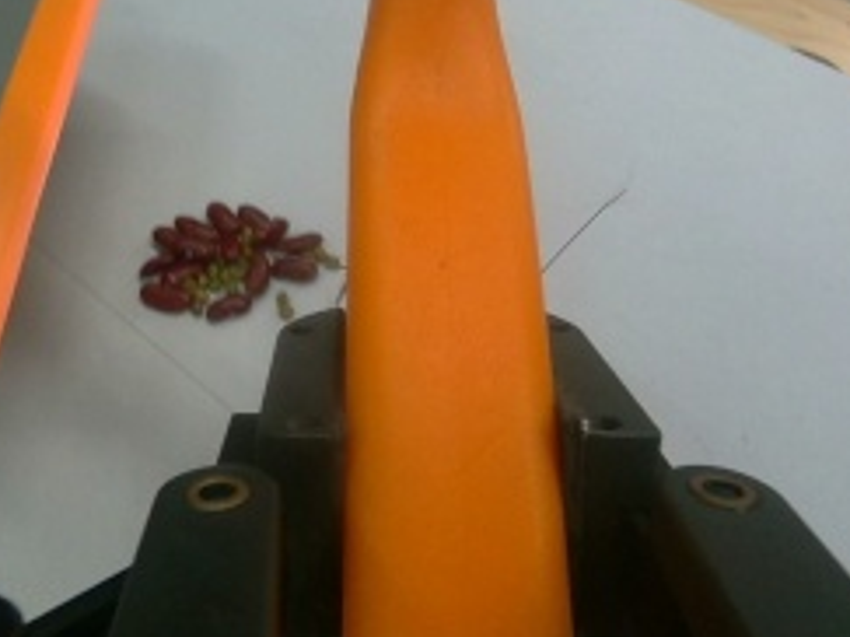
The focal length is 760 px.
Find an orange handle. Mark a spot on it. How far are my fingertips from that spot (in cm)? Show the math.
Where the fingertips would meet: at (415, 372), depth: about 11.2 cm
Orange handle: at (456, 635), depth: about 7.2 cm
Ahead = object depth - fingertip depth = 7.2 - 11.2 = -4.0 cm
Right of the fingertips: about 0.1 cm
Down from the fingertips: about 2.3 cm
Total distance = sqrt(ahead^2 + right^2 + down^2) = sqrt((-4.0)^2 + 0.1^2 + 2.3^2) = 4.6 cm
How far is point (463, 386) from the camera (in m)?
0.084
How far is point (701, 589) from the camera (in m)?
0.061
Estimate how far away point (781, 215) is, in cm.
28.3
